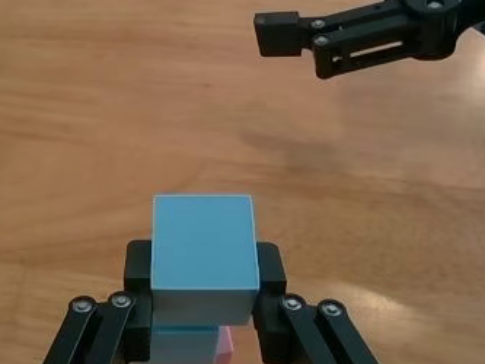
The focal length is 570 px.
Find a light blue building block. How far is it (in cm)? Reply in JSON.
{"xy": [204, 249], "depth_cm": 16.4}
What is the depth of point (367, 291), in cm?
25.6
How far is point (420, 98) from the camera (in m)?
0.336
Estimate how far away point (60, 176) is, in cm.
30.0
